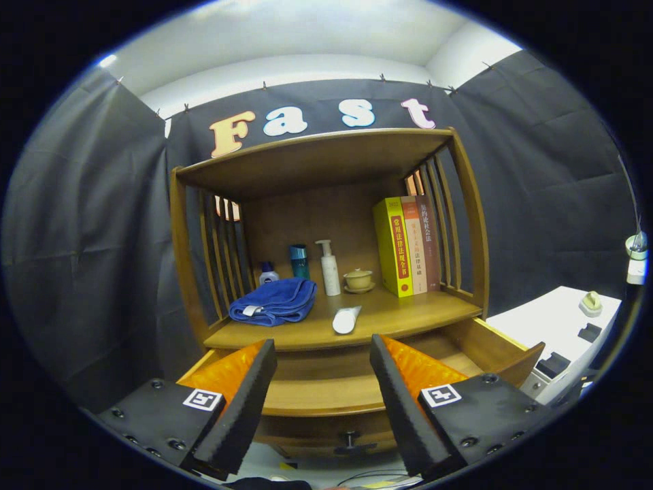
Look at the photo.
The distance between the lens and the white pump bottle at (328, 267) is 67 cm.
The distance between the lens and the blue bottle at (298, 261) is 69 cm.
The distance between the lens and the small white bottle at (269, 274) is 69 cm.
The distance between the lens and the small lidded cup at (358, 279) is 64 cm.
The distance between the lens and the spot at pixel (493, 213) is 91 cm.
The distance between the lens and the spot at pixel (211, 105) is 85 cm.
